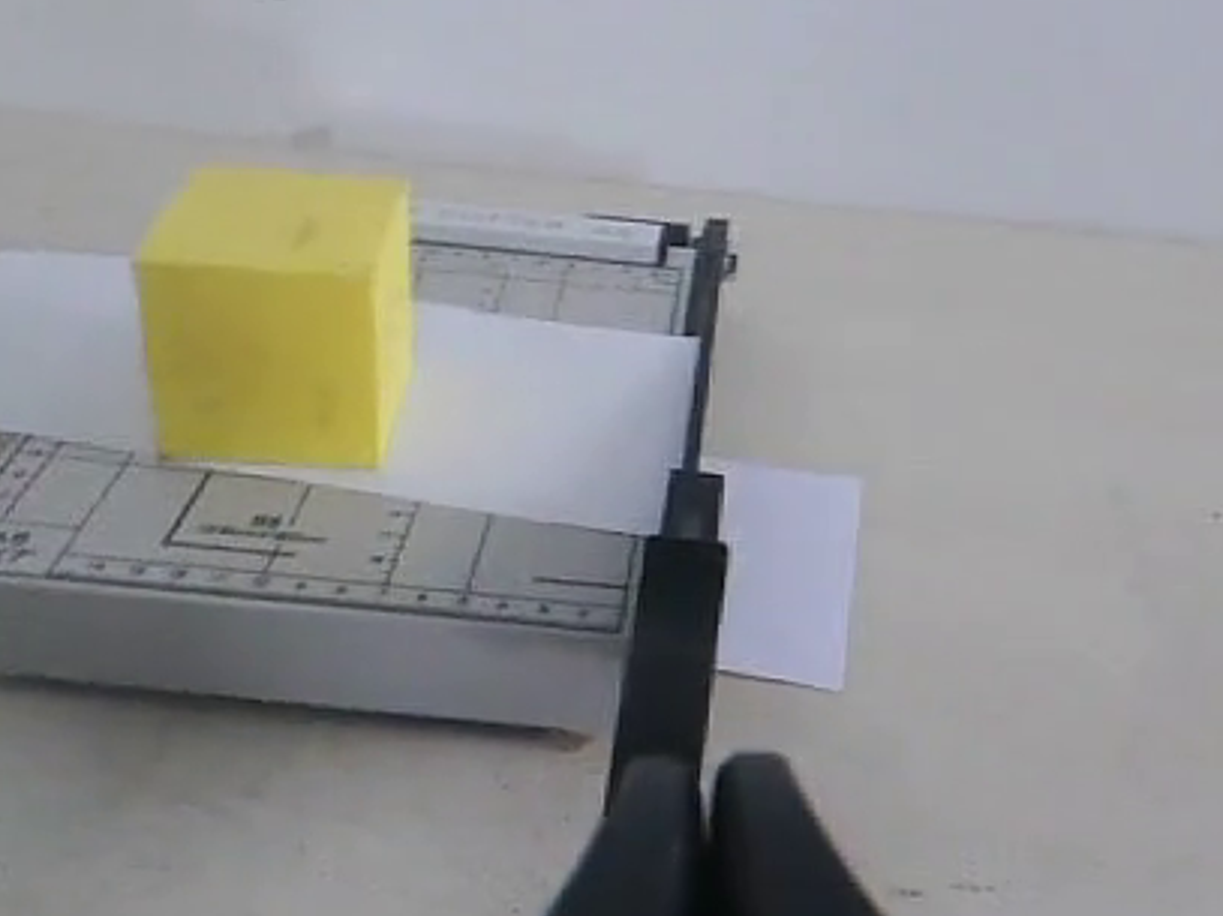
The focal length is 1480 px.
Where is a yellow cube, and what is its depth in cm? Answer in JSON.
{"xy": [274, 271], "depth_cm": 37.6}
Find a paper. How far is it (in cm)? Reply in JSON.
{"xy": [542, 421], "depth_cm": 43.9}
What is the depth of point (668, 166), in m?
0.68
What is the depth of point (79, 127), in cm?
68.2
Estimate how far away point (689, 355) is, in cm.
47.6
